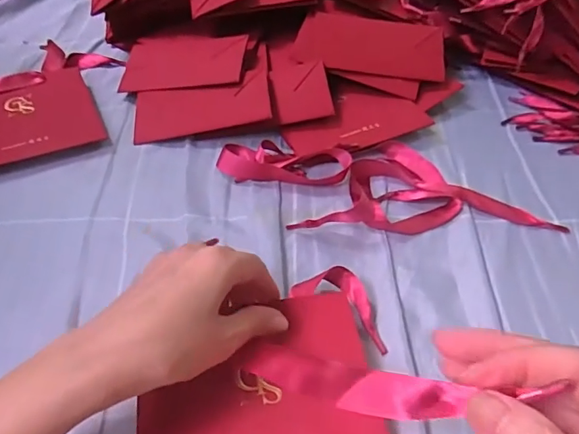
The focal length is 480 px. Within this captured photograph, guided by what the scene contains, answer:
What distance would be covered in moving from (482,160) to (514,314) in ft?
0.58

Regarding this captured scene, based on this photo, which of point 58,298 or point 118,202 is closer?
point 58,298

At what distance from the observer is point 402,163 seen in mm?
460

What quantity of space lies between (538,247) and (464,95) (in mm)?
219

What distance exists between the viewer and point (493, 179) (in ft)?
1.50

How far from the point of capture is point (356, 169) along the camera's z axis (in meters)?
0.45

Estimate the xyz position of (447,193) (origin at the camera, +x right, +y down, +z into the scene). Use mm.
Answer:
(138, -21, 433)

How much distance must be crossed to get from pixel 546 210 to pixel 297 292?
0.25 m

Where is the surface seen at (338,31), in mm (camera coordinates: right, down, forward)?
(52, -198, 520)

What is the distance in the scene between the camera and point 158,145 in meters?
0.47

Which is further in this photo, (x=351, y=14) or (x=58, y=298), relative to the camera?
(x=351, y=14)

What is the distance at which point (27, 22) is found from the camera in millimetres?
646

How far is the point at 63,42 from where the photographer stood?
0.62m

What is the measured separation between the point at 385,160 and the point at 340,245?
113mm

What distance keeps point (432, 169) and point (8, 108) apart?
1.383 ft

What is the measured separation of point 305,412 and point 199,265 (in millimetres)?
107

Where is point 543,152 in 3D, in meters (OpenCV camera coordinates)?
(0.248, -0.064, 0.488)

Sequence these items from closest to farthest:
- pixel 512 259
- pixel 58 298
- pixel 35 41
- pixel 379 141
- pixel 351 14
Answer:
pixel 58 298 < pixel 512 259 < pixel 379 141 < pixel 351 14 < pixel 35 41

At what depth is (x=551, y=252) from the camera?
1.308 feet

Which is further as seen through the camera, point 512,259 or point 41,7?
point 41,7

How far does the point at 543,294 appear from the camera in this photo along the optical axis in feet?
1.21

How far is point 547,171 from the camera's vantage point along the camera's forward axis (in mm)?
466

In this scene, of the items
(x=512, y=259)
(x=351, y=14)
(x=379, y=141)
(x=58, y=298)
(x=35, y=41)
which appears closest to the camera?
(x=58, y=298)
